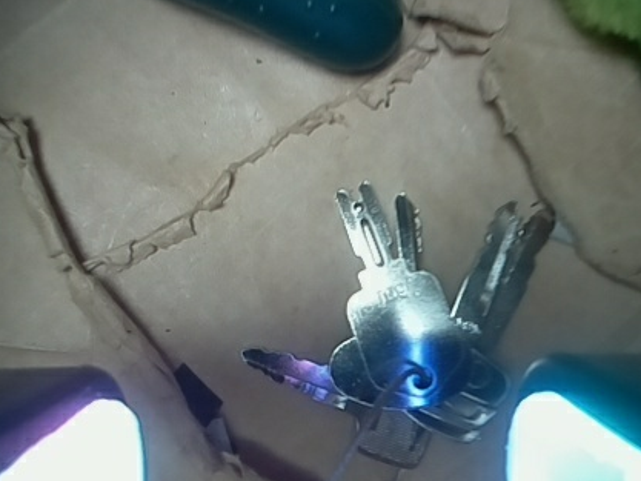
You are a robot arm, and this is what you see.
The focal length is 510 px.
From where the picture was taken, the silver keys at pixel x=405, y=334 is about 0.12 m away.
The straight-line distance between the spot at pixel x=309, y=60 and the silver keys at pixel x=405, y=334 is 0.07 m.
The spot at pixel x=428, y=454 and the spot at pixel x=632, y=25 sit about 0.11 m from each other.
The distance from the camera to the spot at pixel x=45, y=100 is 0.12 m.
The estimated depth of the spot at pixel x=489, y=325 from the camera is 0.13 m.
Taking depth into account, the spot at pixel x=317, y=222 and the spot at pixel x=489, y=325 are 0.05 m apart.
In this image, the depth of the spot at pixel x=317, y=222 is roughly 0.13 m.
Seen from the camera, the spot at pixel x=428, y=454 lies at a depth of 0.12 m.
